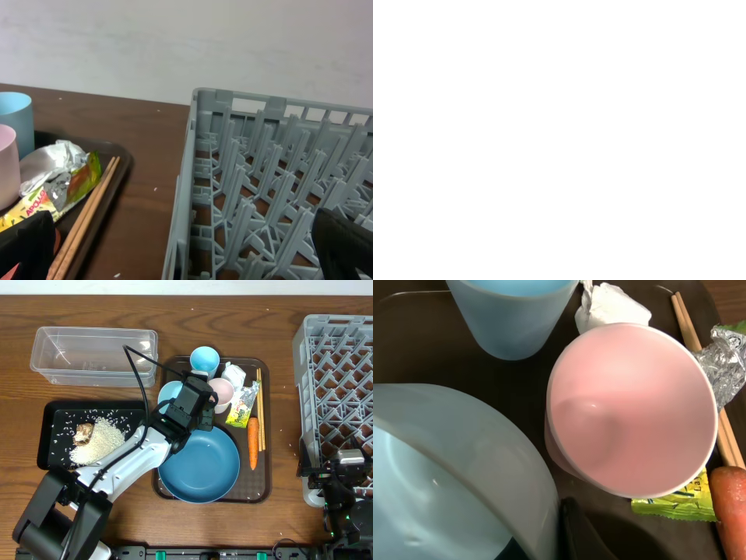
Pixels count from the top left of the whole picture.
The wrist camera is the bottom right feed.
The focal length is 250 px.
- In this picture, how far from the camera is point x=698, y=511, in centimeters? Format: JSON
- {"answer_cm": 17.3}
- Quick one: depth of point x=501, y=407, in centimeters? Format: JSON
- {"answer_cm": 17.7}
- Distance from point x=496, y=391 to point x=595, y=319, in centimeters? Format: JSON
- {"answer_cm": 8.6}
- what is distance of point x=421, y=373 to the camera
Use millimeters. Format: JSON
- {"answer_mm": 172}
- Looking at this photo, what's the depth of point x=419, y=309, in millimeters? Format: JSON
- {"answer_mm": 183}
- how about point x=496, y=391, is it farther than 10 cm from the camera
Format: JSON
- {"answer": true}
